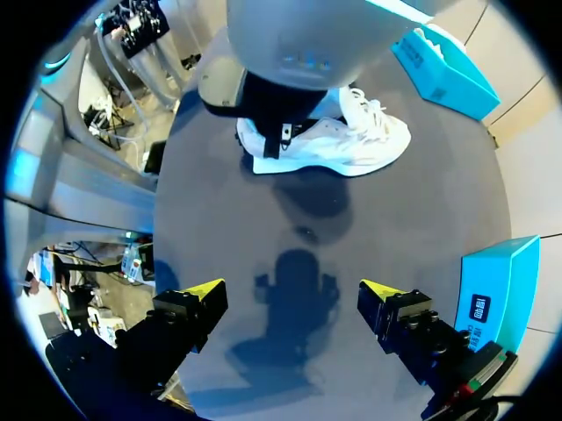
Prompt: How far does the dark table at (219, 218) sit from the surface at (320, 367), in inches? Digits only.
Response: 13.0

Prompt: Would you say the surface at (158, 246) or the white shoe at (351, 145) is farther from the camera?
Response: surface at (158, 246)

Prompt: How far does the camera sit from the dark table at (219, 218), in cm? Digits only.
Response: 29.9

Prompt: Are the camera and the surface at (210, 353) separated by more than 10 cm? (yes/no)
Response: yes

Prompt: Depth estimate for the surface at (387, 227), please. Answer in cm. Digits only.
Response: 28.5

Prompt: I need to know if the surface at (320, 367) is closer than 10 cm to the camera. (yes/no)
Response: no

